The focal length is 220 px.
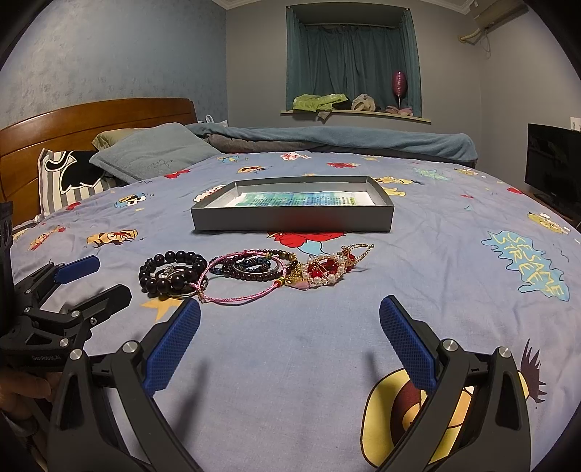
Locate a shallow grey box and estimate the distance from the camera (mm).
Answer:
(291, 220), 294 mm

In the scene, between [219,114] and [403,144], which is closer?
[403,144]

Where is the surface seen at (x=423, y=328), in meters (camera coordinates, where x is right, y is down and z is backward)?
(0.058, 0.038, -0.077)

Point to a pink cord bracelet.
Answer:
(242, 289)

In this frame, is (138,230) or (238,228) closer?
(238,228)

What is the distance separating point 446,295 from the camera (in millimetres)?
154

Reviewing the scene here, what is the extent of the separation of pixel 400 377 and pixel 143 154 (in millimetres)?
1112

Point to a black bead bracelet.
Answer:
(173, 271)

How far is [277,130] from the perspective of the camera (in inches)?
48.10

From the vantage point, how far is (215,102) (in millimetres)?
1993

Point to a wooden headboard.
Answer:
(91,120)

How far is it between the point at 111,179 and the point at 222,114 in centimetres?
181.0

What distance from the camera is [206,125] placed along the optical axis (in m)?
1.339

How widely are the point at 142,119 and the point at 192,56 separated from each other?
100.3 centimetres

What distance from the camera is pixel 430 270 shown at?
0.615 feet

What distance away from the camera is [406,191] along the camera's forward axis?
449mm

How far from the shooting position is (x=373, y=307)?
0.508 ft

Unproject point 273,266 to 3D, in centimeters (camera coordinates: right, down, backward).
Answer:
(-1.4, 2.8, -22.7)

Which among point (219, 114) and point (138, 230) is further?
point (219, 114)

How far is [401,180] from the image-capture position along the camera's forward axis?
0.551 m

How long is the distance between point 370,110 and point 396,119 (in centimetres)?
31.1
